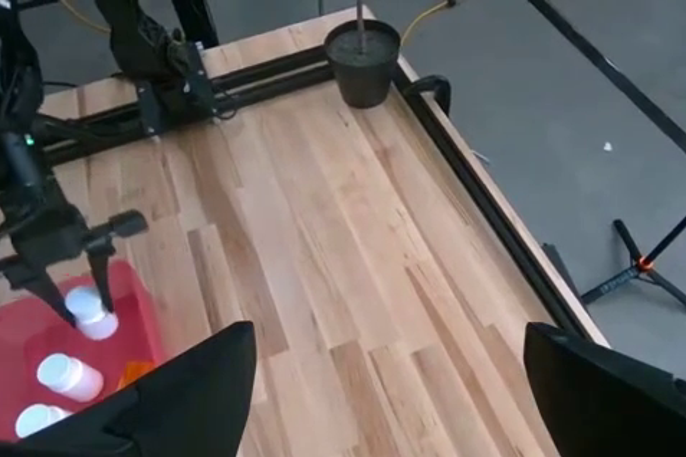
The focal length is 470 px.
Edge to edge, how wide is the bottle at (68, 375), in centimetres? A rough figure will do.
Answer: 4
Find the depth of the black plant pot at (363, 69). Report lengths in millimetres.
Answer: 713
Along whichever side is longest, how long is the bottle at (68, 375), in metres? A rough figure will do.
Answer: 0.07
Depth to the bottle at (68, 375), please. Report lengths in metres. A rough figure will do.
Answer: 0.52
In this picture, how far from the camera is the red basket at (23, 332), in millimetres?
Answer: 596
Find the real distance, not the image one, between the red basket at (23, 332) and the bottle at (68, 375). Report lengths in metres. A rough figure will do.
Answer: 0.14
